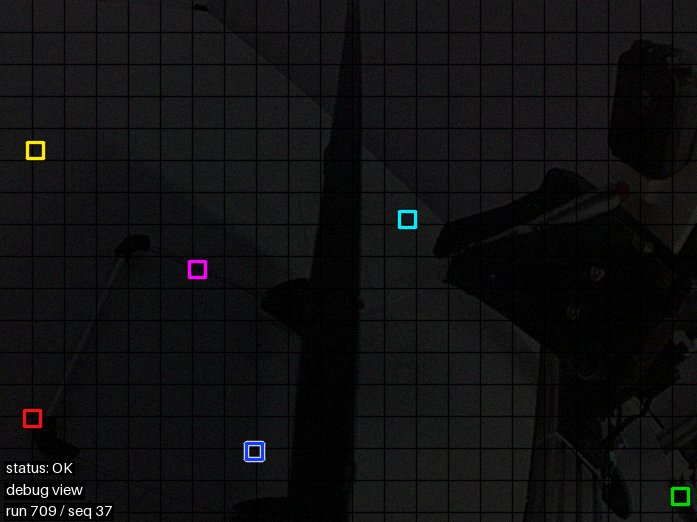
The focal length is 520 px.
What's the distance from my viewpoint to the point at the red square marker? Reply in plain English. I'd estimate 199 mm.
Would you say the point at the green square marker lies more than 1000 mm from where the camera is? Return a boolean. False
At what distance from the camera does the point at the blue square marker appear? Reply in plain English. Somewhere near 271 mm.
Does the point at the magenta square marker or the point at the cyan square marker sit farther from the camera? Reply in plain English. The point at the cyan square marker, it's more distant.
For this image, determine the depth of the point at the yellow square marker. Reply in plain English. Roughly 313 mm.
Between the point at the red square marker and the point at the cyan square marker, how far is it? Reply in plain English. It comes to 509 mm.
